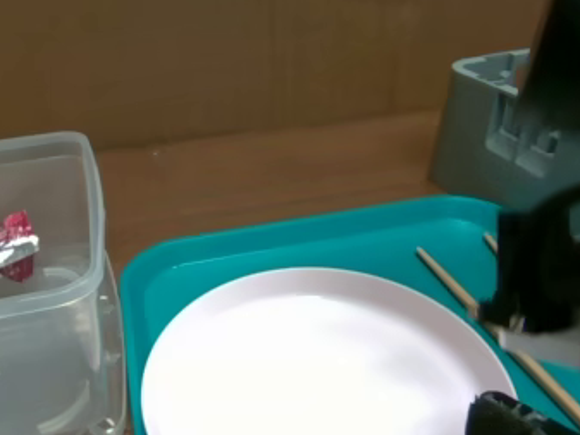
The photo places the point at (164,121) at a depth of 23.6in.
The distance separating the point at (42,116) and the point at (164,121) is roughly 5.1in.
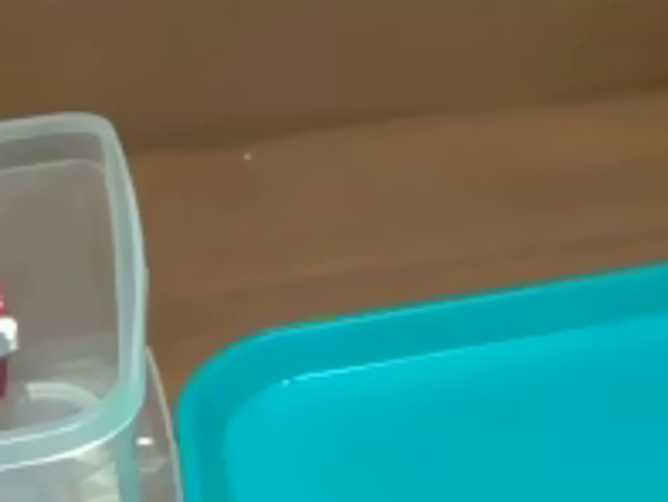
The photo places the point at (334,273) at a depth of 19.3in.
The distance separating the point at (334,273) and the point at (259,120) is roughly 6.4in.
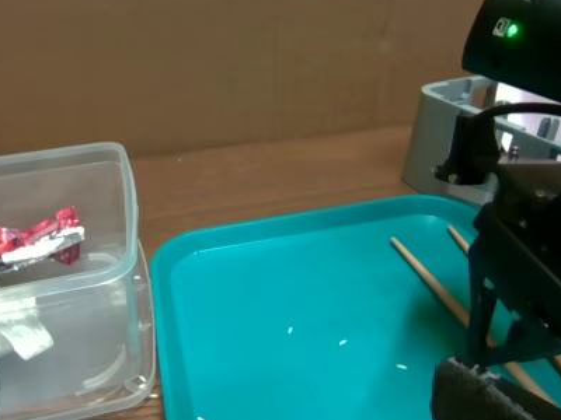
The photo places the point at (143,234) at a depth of 17.2in.
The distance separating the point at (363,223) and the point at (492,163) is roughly 7.1in.
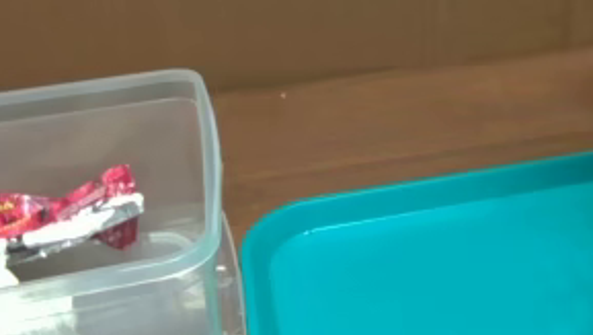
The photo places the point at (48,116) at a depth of 15.1in.
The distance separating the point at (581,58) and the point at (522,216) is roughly 10.9in.
